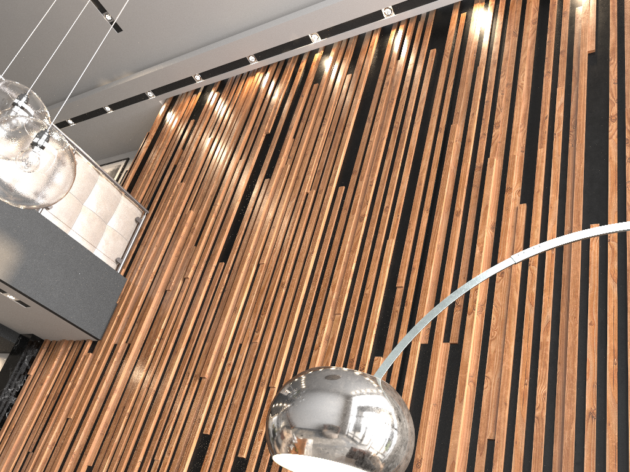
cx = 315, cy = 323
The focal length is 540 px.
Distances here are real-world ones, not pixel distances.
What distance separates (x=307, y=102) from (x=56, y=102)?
4019 mm

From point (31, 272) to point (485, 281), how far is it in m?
3.22

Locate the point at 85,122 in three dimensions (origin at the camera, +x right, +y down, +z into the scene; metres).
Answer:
(-2.93, -2.57, 6.88)

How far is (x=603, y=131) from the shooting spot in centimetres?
318

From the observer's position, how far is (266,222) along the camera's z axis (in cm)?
422

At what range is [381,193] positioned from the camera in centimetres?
378

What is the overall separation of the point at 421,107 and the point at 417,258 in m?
1.42

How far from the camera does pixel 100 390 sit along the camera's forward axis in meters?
4.15

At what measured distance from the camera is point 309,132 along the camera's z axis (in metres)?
4.57

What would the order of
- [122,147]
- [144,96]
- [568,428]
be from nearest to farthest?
1. [568,428]
2. [144,96]
3. [122,147]

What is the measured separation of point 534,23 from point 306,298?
103 inches

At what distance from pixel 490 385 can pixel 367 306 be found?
0.94 meters

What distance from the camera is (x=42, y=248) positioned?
408cm

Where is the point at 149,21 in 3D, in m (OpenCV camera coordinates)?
(-1.70, -3.11, 5.55)

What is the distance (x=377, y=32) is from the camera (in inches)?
189

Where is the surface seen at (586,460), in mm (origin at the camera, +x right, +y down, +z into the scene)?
(1184, 599, 2353)

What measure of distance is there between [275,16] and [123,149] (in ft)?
9.91

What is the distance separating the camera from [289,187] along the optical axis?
4300mm

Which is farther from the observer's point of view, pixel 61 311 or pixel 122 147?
pixel 122 147

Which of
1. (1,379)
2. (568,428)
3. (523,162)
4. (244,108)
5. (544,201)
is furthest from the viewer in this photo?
(244,108)

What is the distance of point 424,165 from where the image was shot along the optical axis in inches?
146

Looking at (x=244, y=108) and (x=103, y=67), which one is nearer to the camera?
(x=244, y=108)

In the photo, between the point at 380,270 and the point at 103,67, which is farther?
the point at 103,67
